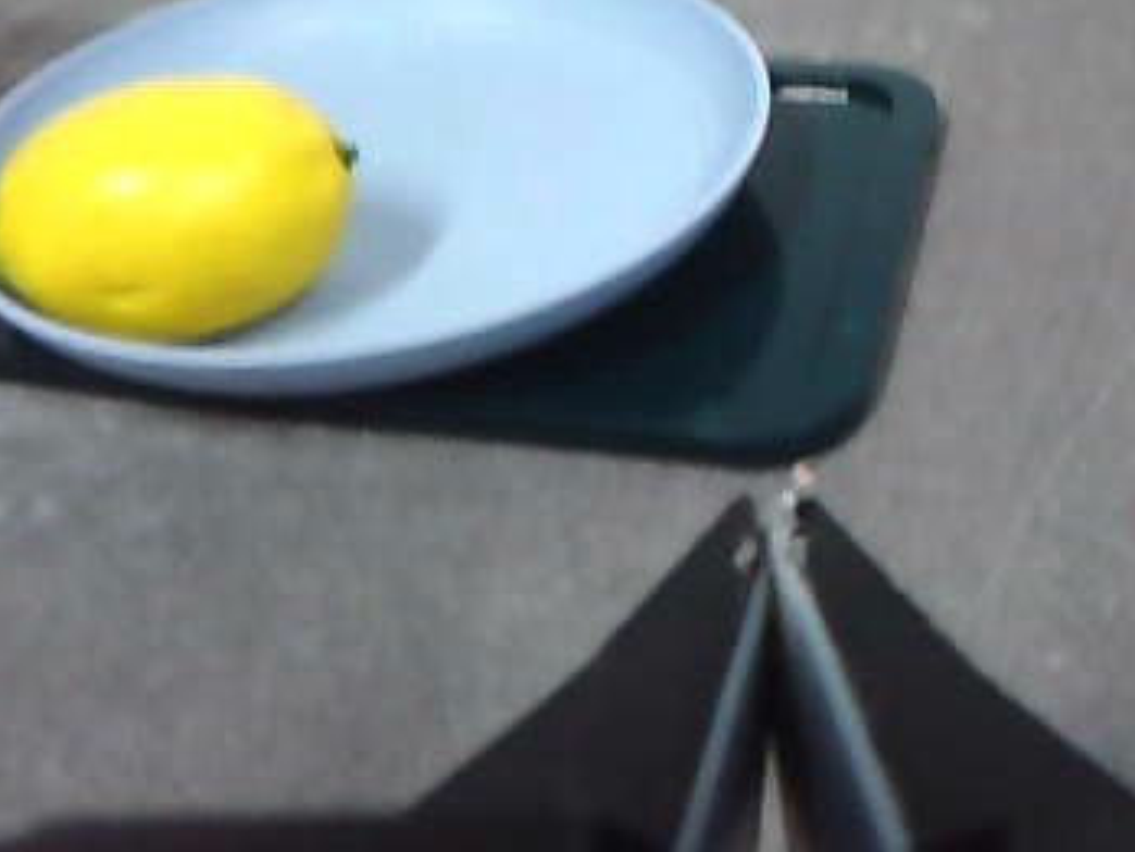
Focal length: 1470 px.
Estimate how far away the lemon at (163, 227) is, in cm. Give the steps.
Physical size ≈ 5.7 cm
Endpoints: (163, 79), (163, 337)
Size in pixels = 337 - 79 = 258 px
Depth = focal length * physical size / size in pixels = 1470 * 5.7 / 258 = 32.5 cm
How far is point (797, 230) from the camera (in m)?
0.368
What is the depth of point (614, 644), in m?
0.100
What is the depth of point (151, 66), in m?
0.406
